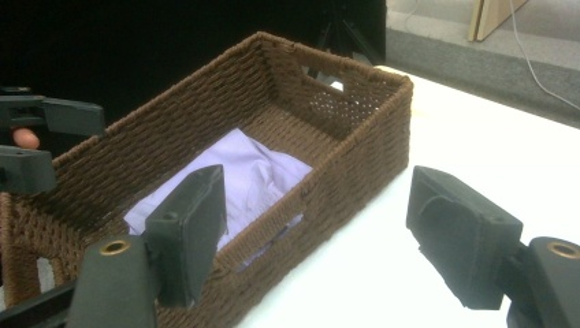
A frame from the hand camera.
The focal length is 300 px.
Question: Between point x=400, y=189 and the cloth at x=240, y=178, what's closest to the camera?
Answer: Closer: point x=400, y=189

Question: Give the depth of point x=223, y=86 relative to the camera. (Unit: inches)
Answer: Estimated at 17.2 in.

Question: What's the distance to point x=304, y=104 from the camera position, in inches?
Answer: That's 18.2 in.

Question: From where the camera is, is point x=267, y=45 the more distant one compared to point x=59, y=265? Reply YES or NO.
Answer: YES

